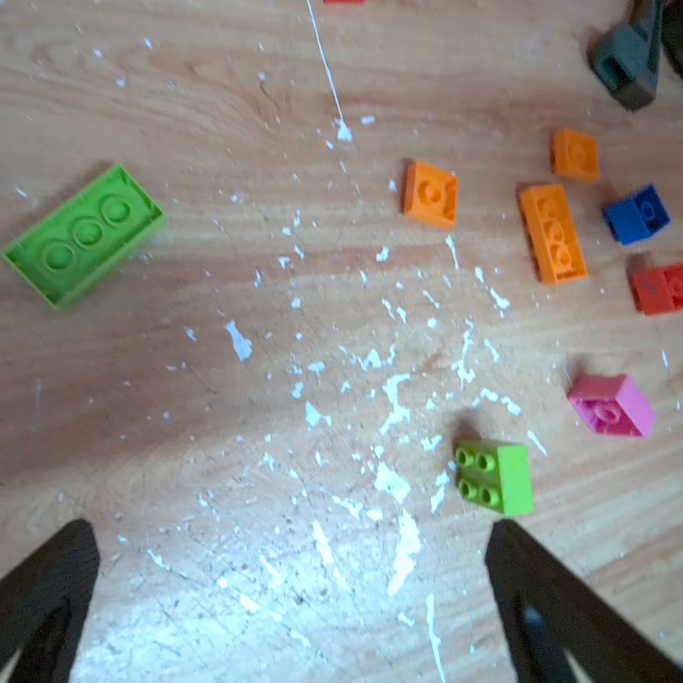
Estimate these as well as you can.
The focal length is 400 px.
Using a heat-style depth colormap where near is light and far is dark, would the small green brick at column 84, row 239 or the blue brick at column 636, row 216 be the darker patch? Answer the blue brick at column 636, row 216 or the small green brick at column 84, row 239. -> the blue brick
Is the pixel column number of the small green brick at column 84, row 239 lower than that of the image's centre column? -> yes
